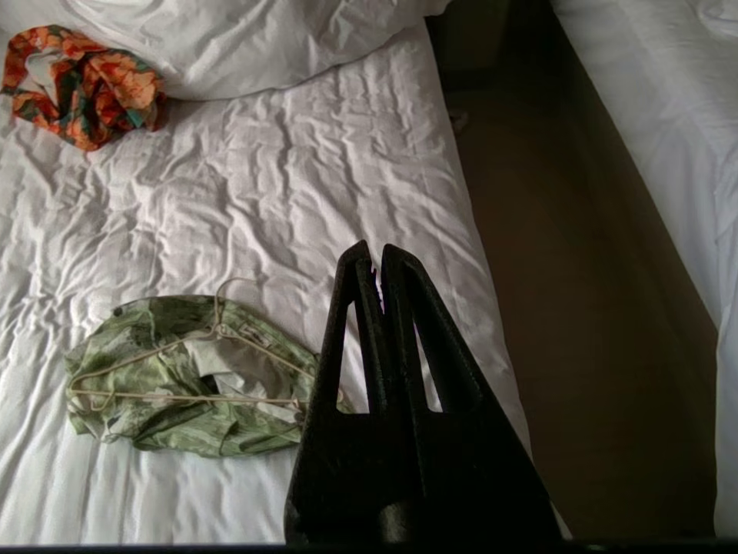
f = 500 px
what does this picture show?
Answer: a black gripper held over a bed with a white quilted cover, with a green patterned garment and hanger and a bunched-up orange floral cloth lying on it.
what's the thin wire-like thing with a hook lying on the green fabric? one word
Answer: hanger
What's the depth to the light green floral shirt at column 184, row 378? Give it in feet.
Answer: 2.4 feet
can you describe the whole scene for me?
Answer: a black two-fingered gripper points out over a bed with a wrinkled white cover and a white pillow at the top. a green patterned garment with a hanger lies near the gripper, and a crumpled orange floral cloth sits in the upper left. to the right there's a dark gap of floor and then what looks like another bed with white bedding.
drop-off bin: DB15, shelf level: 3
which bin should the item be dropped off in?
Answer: bin DB15
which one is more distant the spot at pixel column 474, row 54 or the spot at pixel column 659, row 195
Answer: The spot at pixel column 474, row 54
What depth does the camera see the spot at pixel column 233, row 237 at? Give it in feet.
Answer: 3.0 feet
